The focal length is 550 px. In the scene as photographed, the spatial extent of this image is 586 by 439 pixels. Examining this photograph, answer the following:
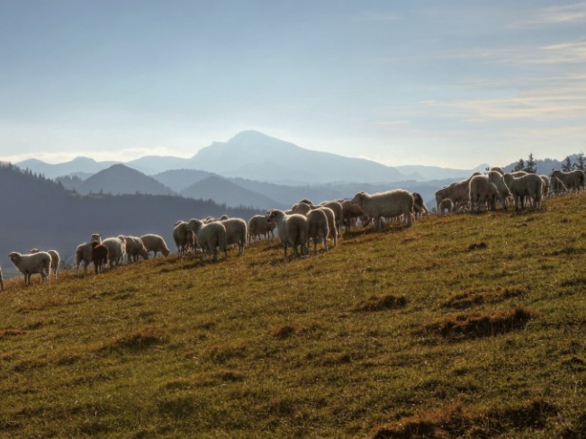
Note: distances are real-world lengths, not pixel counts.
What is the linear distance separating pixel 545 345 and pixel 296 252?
714 inches

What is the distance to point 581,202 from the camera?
30154 mm

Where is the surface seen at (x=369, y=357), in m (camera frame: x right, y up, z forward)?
(1.81, -3.28, 13.13)

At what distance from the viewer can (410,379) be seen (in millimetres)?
11508

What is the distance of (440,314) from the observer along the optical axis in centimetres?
1520

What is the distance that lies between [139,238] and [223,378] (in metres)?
32.5

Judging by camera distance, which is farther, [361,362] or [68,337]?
[68,337]

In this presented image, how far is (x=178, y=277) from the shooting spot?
27.9 meters

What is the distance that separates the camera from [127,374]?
1452 centimetres

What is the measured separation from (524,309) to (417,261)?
8698 millimetres

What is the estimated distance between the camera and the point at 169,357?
15450 millimetres

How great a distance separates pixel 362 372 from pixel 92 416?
19.9 feet

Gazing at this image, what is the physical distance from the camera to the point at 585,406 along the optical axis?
9233mm

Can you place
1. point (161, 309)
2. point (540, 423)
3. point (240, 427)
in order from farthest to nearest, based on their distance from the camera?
point (161, 309) > point (240, 427) > point (540, 423)

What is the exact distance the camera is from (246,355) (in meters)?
14.6

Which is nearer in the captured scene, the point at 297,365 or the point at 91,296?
the point at 297,365

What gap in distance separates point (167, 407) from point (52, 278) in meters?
26.7

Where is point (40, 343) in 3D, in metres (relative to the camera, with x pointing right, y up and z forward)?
(-8.54, -4.18, 18.63)

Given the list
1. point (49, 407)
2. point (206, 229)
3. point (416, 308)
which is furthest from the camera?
point (206, 229)

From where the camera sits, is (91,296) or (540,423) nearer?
(540,423)

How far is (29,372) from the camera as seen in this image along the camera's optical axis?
51.3 feet

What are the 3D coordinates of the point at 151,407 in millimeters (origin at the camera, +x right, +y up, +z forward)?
(-3114, -4157, 12170)

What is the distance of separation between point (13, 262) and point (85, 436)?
86.9 ft
